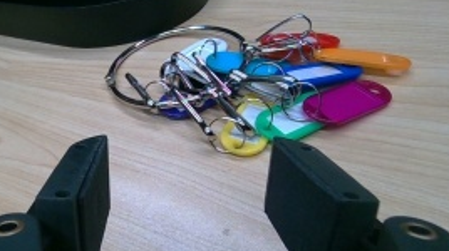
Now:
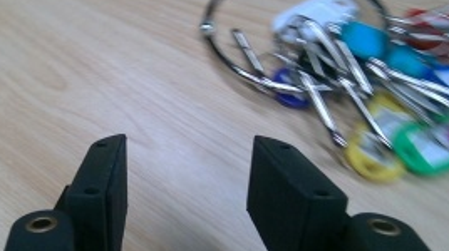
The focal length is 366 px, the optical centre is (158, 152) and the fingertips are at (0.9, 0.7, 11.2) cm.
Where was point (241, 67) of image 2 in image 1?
[136, 99]
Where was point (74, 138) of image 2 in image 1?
[5, 174]
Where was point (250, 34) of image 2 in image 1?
[146, 77]
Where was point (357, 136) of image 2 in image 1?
[228, 127]
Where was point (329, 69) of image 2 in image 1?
[200, 85]
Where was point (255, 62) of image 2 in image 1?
[143, 92]
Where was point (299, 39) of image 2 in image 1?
[174, 69]
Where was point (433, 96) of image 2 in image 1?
[279, 85]
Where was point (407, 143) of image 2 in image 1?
[266, 122]
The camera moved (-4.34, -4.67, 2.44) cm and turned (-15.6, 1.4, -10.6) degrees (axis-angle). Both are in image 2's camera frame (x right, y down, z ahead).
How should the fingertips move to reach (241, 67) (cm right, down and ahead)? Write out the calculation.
Same point in image 1: (136, 99)
Lens distortion: small
Corrected for the turn = (136, 99) rotated by (15.6, -1.4, 10.6) degrees = (146, -14)
Shift in x = 146 - 241 = -95 px
Pixels from centre = 146 - 158 = -12 px
Depth = (focal length · move right - pixels from centre · move ahead) / shift = (366 · (-4.34) - (-12) · 2.44) / (-95) = (-1588.44 - (-29.28)) / (-95) = -1559.16 / (-95) = 16.4 cm
Right of the camera = (x - centre x) · depth / focal length = (241 - 158) · 16.4 / 366 = 3.7 cm
Down from the camera = (y - centre y) · depth / focal length = (67 - 152) · 16.4 / 366 = -3.8 cm
Offset = (right, down, depth) - fingertips = (3.7, -3.8, 16.4) - (0.9, 0.7, 11.2) = (2.8, -4.5, 5.2) cm
Between the fingers? no
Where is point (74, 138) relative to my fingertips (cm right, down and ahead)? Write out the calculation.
Same point in image 1: (5, 174)
Lens distortion: small
Corrected for the turn = (5, 174) rotated by (15.6, -1.4, 10.6) degrees = (-3, 42)
Shift in y = 42 - 138 = -96 px
Pixels from centre = 42 - 152 = -110 px
Depth = (focal length · move down - pixels from centre · move ahead) / shift = (366 · (-4.67) - (-110) · 2.44) / (-96) = (-1709.22 - (-268.4)) / (-96) = -1440.82 / (-96) = 15.0 cm
Right of the camera = (x - centre x) · depth / focal length = (74 - 158) · 15.0 / 366 = -3.4 cm
Down from the camera = (y - centre y) · depth / focal length = (138 - 152) · 15.0 / 366 = -0.6 cm
Offset = (right, down, depth) - fingertips = (-3.4, -0.6, 15.0) - (0.9, 0.7, 11.2) = (-4.3, -1.3, 3.8) cm
Between the fingers? no
